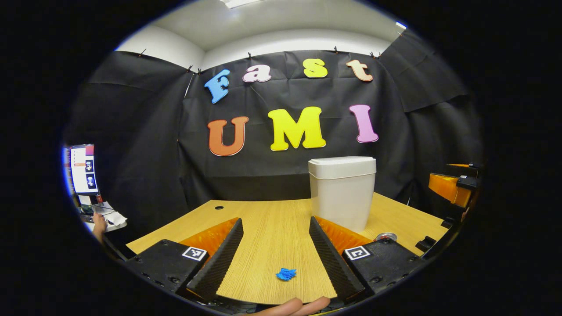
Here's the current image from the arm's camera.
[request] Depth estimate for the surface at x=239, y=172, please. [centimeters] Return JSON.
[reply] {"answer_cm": 82.9}
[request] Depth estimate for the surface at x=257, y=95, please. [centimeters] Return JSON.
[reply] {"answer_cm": 84.0}
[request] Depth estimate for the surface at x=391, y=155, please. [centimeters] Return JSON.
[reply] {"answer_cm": 69.2}
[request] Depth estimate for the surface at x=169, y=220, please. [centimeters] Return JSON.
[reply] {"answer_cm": 65.7}
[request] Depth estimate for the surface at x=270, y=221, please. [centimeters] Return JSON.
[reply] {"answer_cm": 51.3}
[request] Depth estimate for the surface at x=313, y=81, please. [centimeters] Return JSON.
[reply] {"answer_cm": 81.6}
